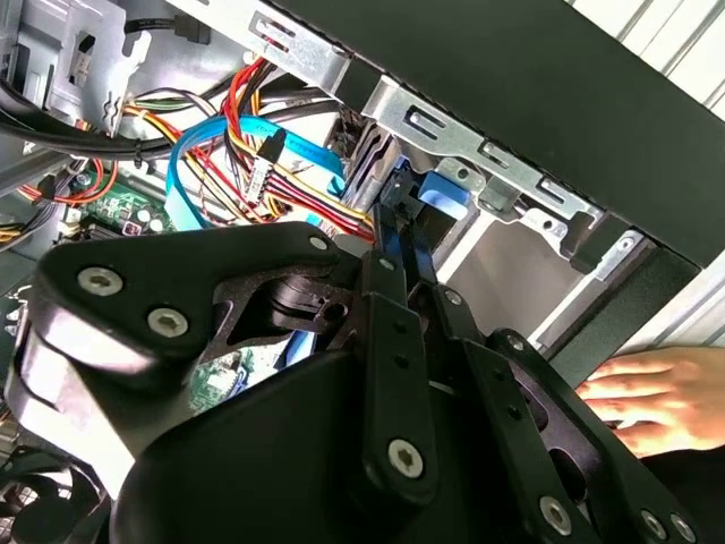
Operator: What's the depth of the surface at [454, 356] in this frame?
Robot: About 103 millimetres
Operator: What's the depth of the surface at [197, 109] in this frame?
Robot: About 281 millimetres
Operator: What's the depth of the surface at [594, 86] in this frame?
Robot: About 120 millimetres
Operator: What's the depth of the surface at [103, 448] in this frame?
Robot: About 67 millimetres
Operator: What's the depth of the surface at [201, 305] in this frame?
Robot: About 76 millimetres
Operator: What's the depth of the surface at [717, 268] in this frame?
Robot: About 347 millimetres
